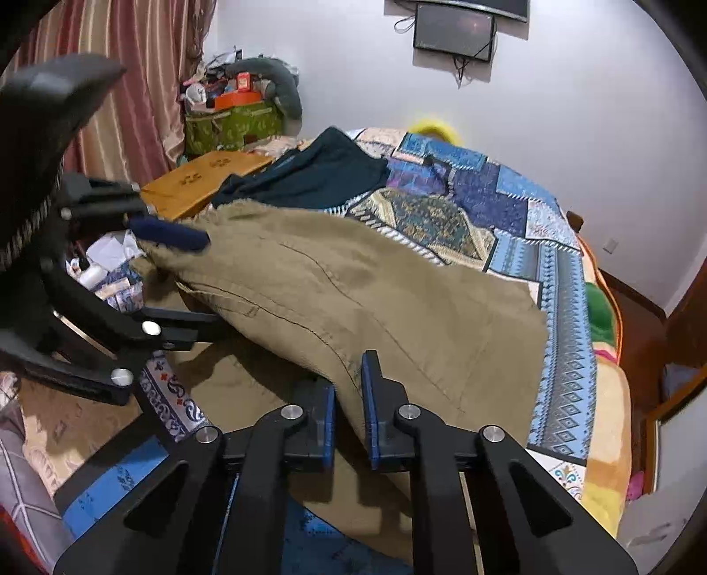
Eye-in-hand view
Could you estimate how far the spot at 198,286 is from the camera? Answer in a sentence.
Seen from the camera, the spot at 198,286 lies at a depth of 14.0 centimetres.

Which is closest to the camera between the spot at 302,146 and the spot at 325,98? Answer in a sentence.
Of the spot at 302,146 and the spot at 325,98, the lower depth value goes to the spot at 302,146.

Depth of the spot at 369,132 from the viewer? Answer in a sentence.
From where the picture was taken, the spot at 369,132 is about 74.5 centimetres away.

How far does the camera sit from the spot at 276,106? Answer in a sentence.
Relative to the camera, the spot at 276,106 sits at a depth of 144.2 centimetres.

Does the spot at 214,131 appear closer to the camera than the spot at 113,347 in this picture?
No.

